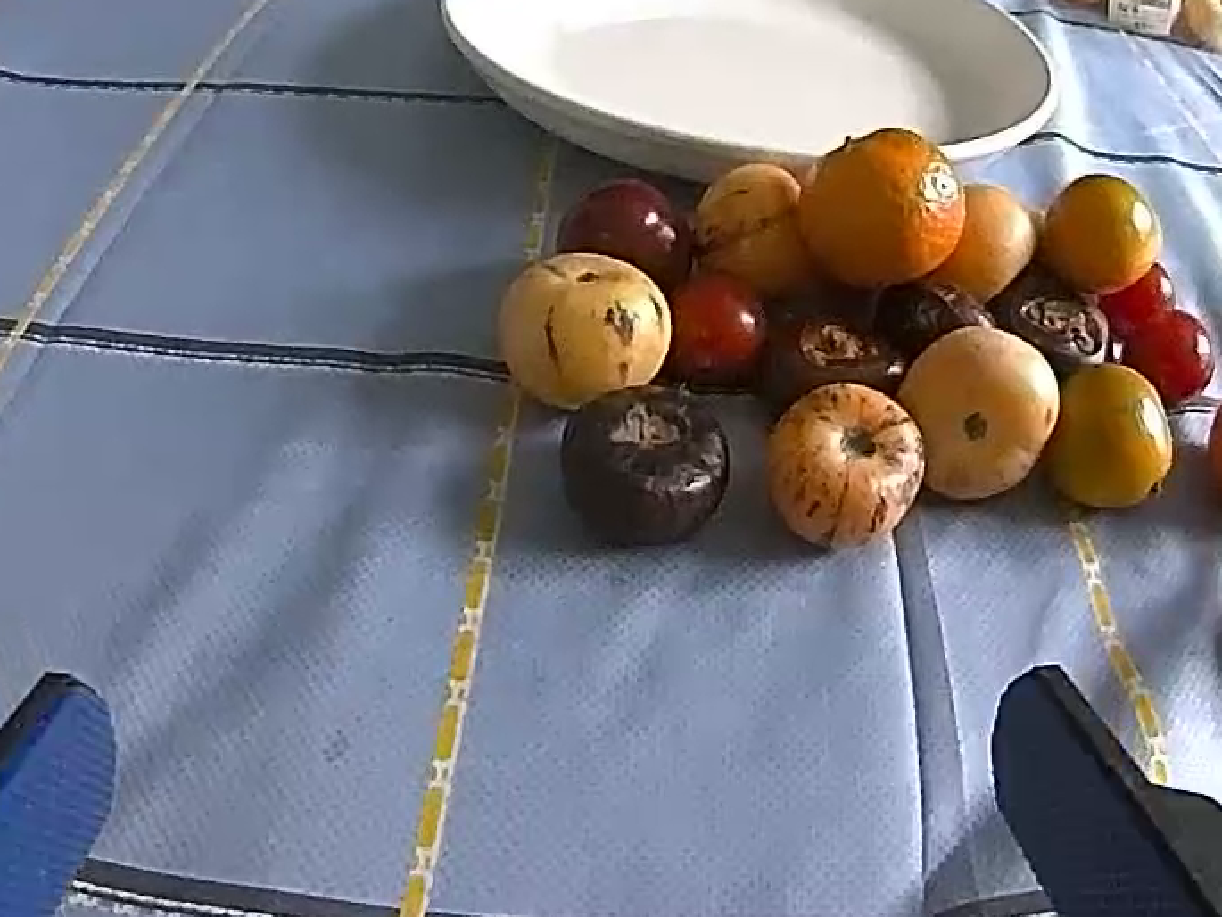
### The red apple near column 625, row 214 won't move. To reach it, does the white plate near column 675, row 45 go up or down in the image?
down

### The dark purple fruit near column 644, row 455 is where the white plate near column 675, row 45 needs to go. Does it have to move closer to the camera or farther from the camera?
closer

### Seen from the camera, does the red apple have to move closer or farther to get over to the white plate near column 675, row 45?
farther

### Does the dark purple fruit near column 644, row 455 measure narrower than 30 millimeters?
no

### Direction in the image for moving the white plate near column 675, row 45 to the dark purple fruit near column 644, row 455? Answer up or down.
down

